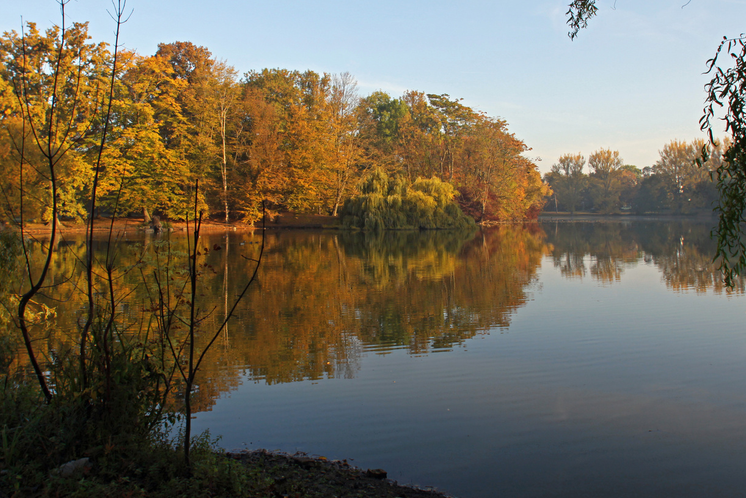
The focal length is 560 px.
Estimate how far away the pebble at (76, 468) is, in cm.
318.0
